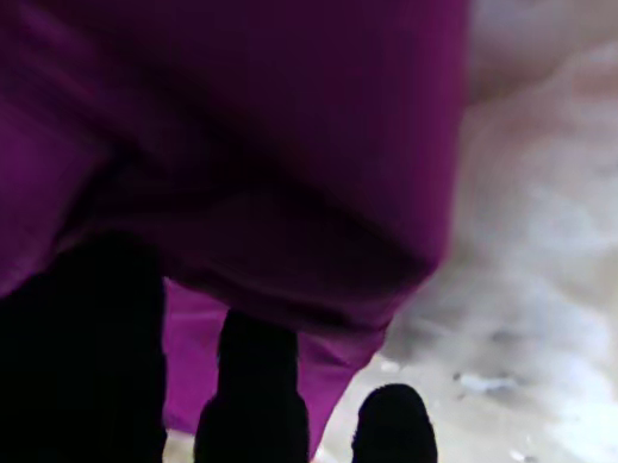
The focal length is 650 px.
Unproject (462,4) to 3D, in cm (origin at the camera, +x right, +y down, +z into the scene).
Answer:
(2.1, -3.2, 9.9)

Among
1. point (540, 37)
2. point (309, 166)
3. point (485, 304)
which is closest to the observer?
point (540, 37)

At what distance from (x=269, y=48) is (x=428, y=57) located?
0.024 metres

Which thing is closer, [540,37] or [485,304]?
[540,37]

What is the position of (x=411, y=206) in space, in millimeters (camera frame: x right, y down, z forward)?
(18, -4, 126)

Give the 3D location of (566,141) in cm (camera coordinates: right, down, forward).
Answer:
(4.0, -1.4, 11.3)

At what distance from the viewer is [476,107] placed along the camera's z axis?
114mm

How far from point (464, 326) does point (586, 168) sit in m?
0.062

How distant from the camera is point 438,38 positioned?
104 millimetres

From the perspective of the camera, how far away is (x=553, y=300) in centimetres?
14.5

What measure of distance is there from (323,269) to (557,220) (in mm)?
43

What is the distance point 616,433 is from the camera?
0.592 ft

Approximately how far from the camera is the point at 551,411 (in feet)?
0.602

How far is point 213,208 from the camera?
0.125 meters

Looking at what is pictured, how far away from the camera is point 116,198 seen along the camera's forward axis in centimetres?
12.3

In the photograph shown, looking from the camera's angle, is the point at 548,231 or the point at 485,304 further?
the point at 485,304

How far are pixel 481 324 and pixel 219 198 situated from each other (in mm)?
75

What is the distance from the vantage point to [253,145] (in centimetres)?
11.8

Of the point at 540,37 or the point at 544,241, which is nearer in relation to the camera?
the point at 540,37

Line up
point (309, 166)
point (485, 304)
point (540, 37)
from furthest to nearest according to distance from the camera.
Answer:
point (485, 304) > point (309, 166) > point (540, 37)

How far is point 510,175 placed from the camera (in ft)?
0.402

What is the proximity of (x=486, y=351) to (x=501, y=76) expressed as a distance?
0.087m
